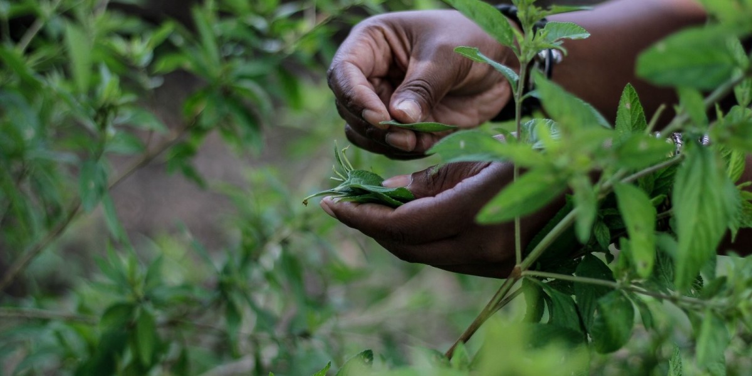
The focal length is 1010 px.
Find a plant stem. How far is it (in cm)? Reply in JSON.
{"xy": [519, 138], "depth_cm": 61.8}
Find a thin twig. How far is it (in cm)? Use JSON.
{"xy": [618, 286], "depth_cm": 58.7}
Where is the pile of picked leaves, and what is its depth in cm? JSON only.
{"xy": [361, 185], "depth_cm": 67.6}
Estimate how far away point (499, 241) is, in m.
0.679
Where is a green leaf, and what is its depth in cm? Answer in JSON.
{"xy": [700, 211], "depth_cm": 51.2}
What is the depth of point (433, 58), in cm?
85.1
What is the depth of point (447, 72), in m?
0.856
